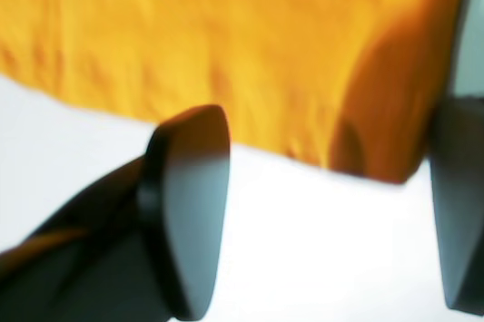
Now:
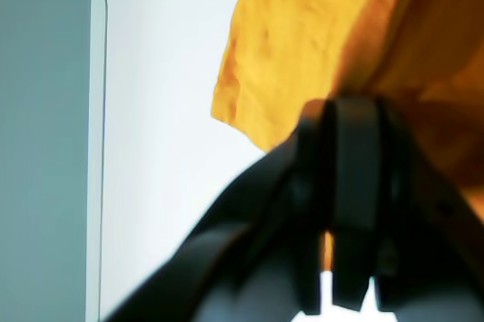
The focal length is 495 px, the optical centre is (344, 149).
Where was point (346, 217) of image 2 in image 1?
moved
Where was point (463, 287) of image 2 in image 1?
on the gripper
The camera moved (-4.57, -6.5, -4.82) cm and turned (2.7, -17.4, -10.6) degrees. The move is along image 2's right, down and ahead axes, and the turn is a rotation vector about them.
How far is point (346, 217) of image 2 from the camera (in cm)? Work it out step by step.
Match in image 1: it moved, so can't triangulate
Depth ≈ 9.3 cm
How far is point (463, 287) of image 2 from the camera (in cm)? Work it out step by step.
Match in image 1: it moves with the camera, so can't triangulate
Depth ≈ 7.2 cm
